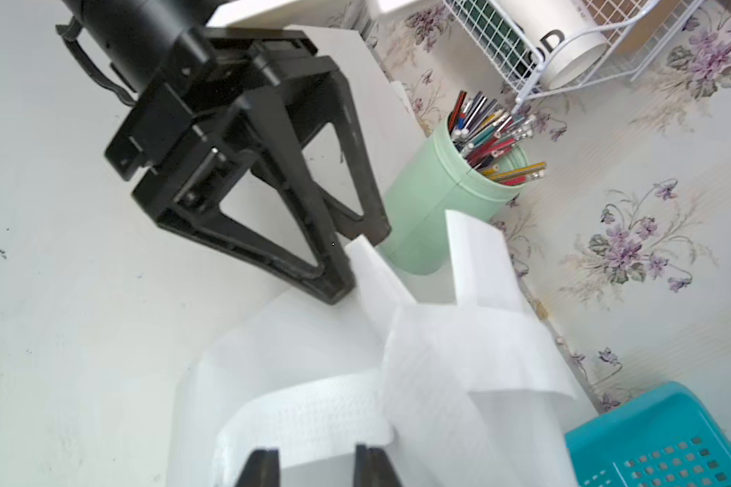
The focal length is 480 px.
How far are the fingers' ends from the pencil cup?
41.2 cm
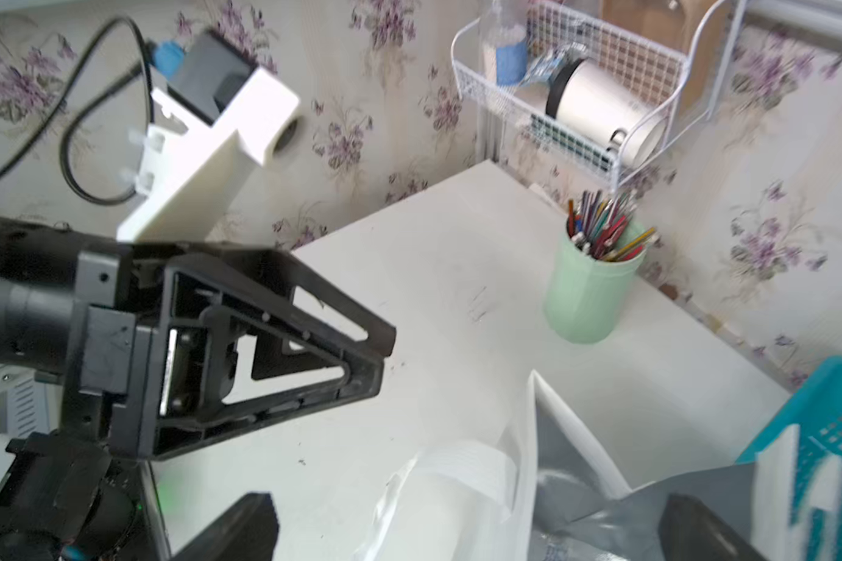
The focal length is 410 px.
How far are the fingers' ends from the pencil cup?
44.8 cm
